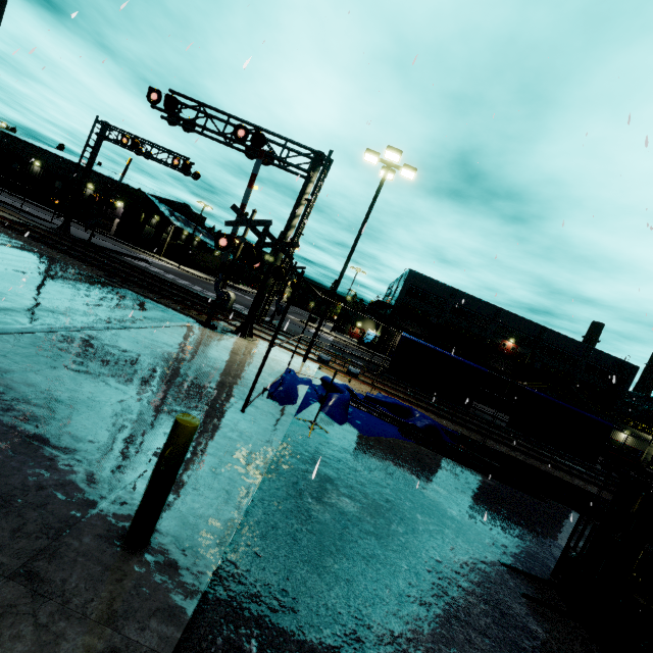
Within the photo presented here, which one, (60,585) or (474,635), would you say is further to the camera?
(474,635)

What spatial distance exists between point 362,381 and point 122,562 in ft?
45.6

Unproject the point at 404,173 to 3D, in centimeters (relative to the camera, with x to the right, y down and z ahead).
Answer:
(354, -692, 1480)

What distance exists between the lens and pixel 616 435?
4669cm

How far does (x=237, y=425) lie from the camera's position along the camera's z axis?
5.93 metres

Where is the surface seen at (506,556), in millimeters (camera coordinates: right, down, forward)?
(3202, 4090, 5805)

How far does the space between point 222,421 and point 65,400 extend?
2.31 meters

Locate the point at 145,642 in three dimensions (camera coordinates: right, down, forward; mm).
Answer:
(-1231, 2146, 2219)

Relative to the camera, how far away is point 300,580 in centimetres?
344

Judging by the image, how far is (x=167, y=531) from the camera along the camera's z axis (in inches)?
124

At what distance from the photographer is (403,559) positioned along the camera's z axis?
4492mm

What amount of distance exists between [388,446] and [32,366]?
25.6ft

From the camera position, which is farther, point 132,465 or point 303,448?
point 303,448

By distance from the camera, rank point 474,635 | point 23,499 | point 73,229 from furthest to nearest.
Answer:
point 73,229 → point 474,635 → point 23,499

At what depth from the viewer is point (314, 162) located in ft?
47.1

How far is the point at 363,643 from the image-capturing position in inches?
120

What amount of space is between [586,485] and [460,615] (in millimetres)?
15999

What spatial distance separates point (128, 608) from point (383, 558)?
3.12 metres

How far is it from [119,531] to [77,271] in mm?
15315

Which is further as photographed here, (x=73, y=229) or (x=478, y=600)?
(x=73, y=229)

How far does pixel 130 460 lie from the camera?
3871mm

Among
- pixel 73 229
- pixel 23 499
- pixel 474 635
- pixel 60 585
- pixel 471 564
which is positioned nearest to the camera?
pixel 60 585

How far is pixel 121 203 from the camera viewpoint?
163 ft
